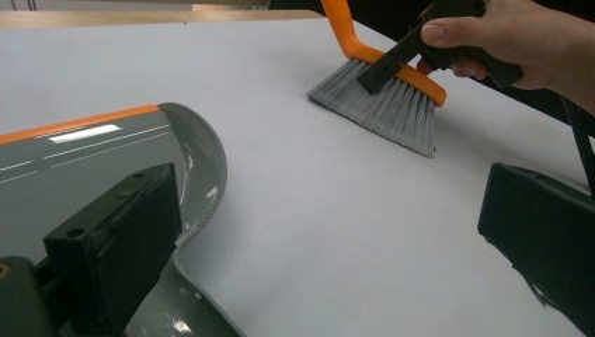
distance from camera to the bristles @ [389, 106] in mm? Reply in plain English.
I'd say 317 mm.
Estimate the distance between the camera and the dustpan @ [104, 162]. Measure in mm. Reply in plain English.
I'd say 193 mm.
Check the photo: how much farther is the spot at pixel [146, 107] than the spot at pixel [487, 295] in mm? Reply in plain English.
47 mm, approximately.
Give me the range from the camera to the spot at pixel [385, 176]. Measure in mm. Reply in plain English.
Estimated at 262 mm.
